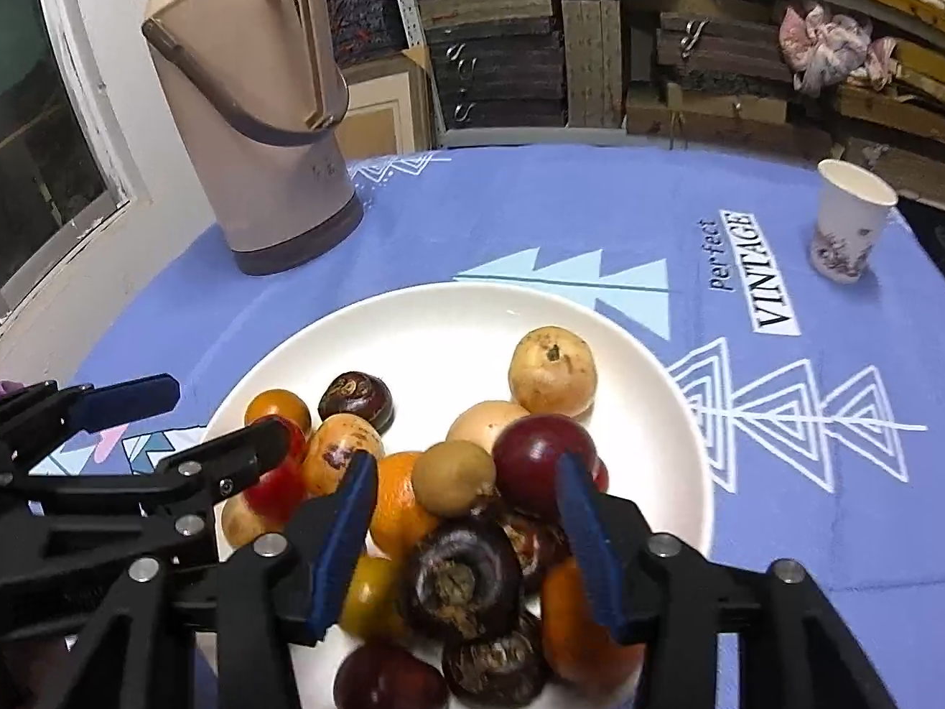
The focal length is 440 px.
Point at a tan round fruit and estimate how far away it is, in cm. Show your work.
Location: (554, 366)
Edge pixels: (509, 367), (596, 374)
Size in pixels = sqrt((596 - 509)**2 + (374 - 367)**2) = 87 px
Actual size ~ 4.2 cm
Depth = focal length * actual size / size in pixels = 440 * 4.2 / 87 = 21.2 cm
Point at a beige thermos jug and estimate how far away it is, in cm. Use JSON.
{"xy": [235, 29], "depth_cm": 25.9}
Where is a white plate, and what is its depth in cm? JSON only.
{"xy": [442, 343], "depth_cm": 26.9}
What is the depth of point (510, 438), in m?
0.156
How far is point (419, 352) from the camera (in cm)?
26.9
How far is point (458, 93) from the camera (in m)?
1.180
